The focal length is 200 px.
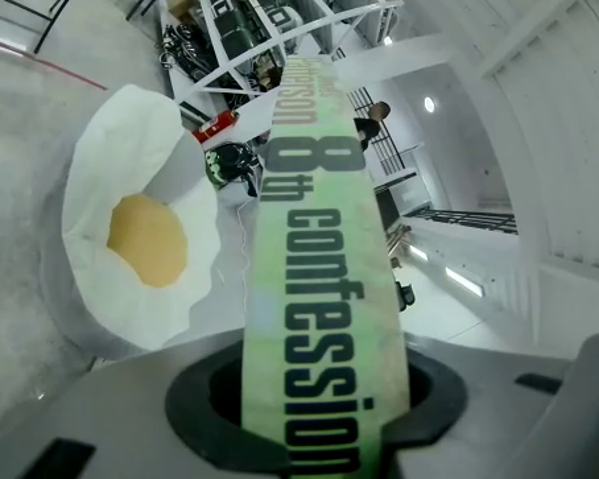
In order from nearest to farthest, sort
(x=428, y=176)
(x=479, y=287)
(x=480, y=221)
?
1. (x=479, y=287)
2. (x=480, y=221)
3. (x=428, y=176)

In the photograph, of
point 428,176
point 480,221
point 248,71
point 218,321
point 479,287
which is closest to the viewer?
point 218,321

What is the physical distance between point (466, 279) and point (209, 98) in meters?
4.696

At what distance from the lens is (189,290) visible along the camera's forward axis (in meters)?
0.807

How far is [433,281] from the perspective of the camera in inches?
163.97

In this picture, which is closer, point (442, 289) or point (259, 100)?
point (259, 100)

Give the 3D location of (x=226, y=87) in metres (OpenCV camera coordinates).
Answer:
(-0.870, -1.726, 1.870)

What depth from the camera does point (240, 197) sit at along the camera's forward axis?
66.60 inches

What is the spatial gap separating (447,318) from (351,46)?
9381mm

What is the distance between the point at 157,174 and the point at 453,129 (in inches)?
308.68

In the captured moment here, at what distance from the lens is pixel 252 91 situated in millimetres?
1530

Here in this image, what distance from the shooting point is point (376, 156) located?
6781 mm

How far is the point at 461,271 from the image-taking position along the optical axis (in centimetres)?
342.5

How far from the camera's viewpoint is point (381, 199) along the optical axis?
6163 mm

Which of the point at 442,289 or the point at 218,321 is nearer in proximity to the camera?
the point at 218,321

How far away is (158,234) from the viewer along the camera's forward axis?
729mm

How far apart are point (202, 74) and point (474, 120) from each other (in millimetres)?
6834

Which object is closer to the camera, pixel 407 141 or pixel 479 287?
pixel 479 287

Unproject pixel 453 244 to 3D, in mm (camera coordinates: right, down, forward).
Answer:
(3113, 145, 3395)

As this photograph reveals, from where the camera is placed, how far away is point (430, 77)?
4.508 meters

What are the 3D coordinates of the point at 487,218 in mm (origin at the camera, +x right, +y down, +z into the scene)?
(4089, -409, 3278)

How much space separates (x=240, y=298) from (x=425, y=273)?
4.896 m

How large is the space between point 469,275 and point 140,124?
485.3cm
